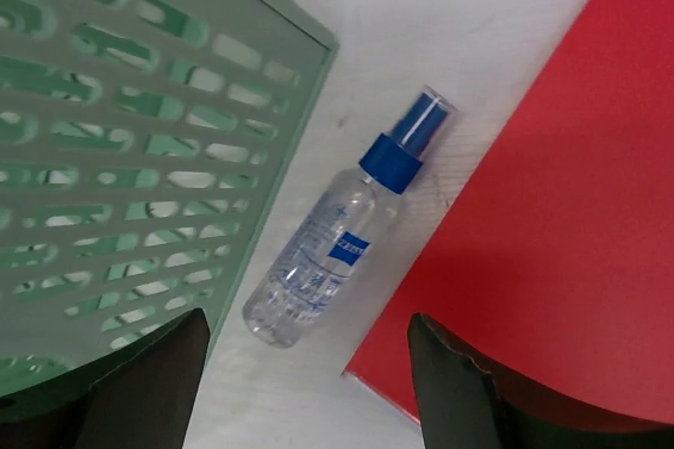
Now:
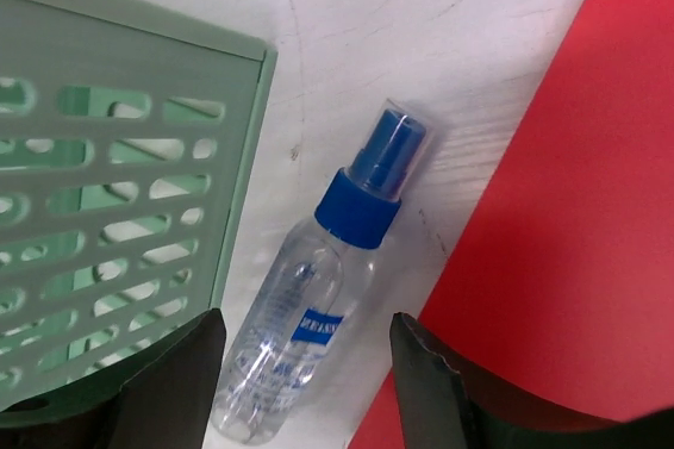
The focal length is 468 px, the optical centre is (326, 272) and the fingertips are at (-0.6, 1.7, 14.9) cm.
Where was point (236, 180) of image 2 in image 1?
[292, 136]
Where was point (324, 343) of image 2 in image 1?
[351, 264]
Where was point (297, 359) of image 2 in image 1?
[329, 272]
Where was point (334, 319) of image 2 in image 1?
[363, 244]
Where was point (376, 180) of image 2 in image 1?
[410, 142]
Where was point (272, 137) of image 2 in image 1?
[326, 108]
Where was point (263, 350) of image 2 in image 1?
[303, 265]
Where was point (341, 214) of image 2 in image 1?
[380, 163]
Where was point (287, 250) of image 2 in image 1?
[333, 189]
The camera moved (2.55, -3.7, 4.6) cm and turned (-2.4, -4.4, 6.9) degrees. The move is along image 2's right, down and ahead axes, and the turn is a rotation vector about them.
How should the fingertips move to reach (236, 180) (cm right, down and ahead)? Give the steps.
Same point in image 1: (292, 136)
Lens distortion: small
Without the rotation = (292, 136) rotated by (2.4, 4.4, -6.9) degrees = (310, 118)
Parallax in x = 310 - 236 = 74 px
Pixels from centre = 310 - 326 = -16 px
Depth = (focal length × move right - pixels from centre × move ahead) / parallax = (468 × 2.55 - (-16) × 4.6) / 74 = (1193.4 - (-73.6)) / 74 = 1267 / 74 = 17.1 cm
Right of the camera = (x - centre x) × depth / focal length = (236 - 326) × 17.1 / 468 = -3.3 cm
Down from the camera = (y - centre y) × depth / focal length = (180 - 272) × 17.1 / 468 = -3.4 cm
From the fingertips = (right, down, depth) - fingertips = (-3.3, -3.4, 17.1) - (-0.6, 1.7, 14.9) = (-2.7, -5.1, 2.2) cm
Would the fingertips close on that exact spot? no
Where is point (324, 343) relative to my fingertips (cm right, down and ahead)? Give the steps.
Same point in image 1: (351, 264)
Lens distortion: small
Without the rotation = (351, 264) rotated by (2.4, 4.4, -6.9) degrees = (385, 239)
Parallax in y = 239 - 343 = -104 px
Pixels from centre = 239 - 272 = -33 px
Depth = (focal length × move down - pixels from centre × move ahead) / parallax = (468 × (-3.7) - (-33) × 4.6) / (-104) = (-1731.6 - (-151.8)) / (-104) = -1579.8 / (-104) = 15.2 cm
Right of the camera = (x - centre x) × depth / focal length = (324 - 326) × 15.2 / 468 = -0.1 cm
Down from the camera = (y - centre y) × depth / focal length = (343 - 272) × 15.2 / 468 = 2.3 cm
From the fingertips = (right, down, depth) - fingertips = (-0.1, 2.3, 15.2) - (-0.6, 1.7, 14.9) = (0.5, 0.6, 0.3) cm
Would the fingertips close on that exact spot? yes
